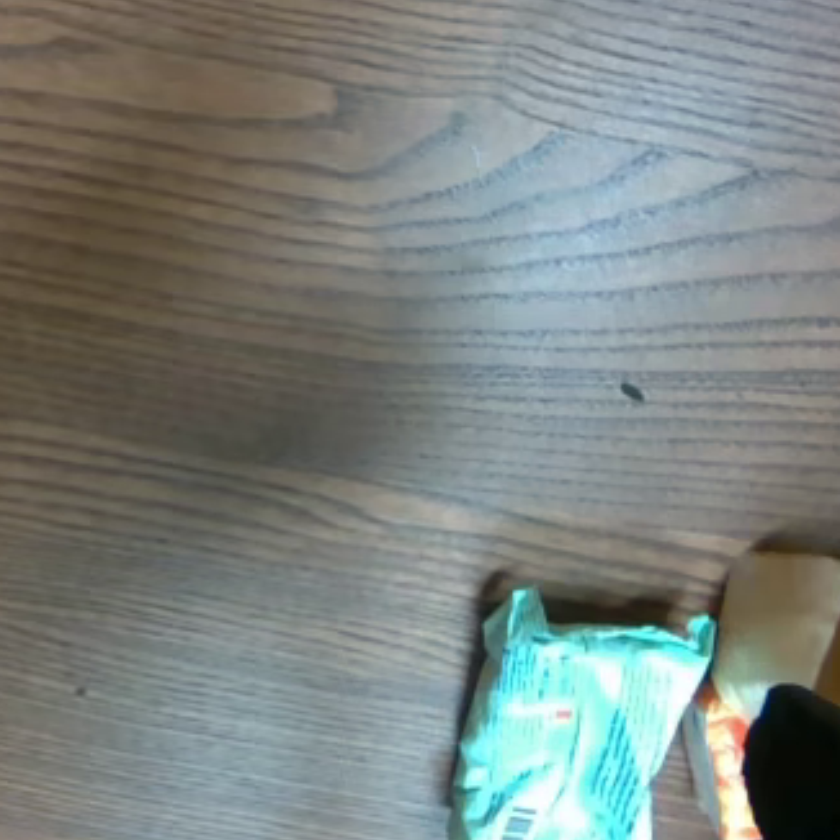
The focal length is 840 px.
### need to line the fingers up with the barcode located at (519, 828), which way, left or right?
Right.

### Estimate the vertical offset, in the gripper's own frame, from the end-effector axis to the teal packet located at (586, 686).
Down 118 millimetres.

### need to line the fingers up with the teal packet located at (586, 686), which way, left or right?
Right.

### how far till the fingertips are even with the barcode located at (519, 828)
126 millimetres.

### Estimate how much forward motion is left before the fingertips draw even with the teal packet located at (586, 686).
131 millimetres.

